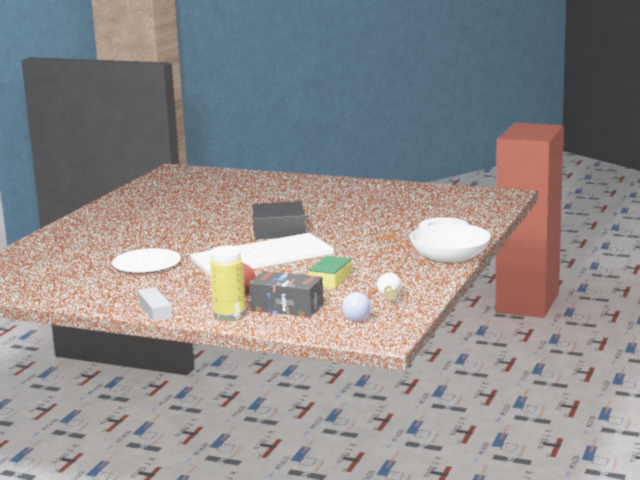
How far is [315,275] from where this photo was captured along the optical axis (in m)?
2.616

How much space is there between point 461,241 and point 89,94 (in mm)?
1464

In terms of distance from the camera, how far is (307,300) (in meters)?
2.448

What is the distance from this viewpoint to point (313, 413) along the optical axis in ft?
12.026

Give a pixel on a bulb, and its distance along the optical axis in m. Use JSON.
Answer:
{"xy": [389, 285], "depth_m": 2.510}

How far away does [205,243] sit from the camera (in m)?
2.928

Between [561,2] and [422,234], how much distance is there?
146.88 inches

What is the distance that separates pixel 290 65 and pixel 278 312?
304.1 centimetres

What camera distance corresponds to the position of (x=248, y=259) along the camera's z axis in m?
2.755

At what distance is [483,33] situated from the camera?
5970 millimetres

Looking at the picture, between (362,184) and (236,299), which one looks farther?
(362,184)

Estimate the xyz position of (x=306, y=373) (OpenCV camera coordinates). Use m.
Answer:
(-0.043, 0.429, 3.938)

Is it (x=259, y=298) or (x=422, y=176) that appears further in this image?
(x=422, y=176)

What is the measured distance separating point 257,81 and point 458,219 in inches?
98.70

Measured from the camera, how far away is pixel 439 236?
283.8cm

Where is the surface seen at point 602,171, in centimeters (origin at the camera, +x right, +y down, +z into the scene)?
(140.1, -34.0, 607.4)

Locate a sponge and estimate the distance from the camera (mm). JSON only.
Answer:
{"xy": [332, 270], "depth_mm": 2606}

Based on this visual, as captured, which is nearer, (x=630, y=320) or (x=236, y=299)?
(x=236, y=299)

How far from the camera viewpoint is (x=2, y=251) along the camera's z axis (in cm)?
292.6
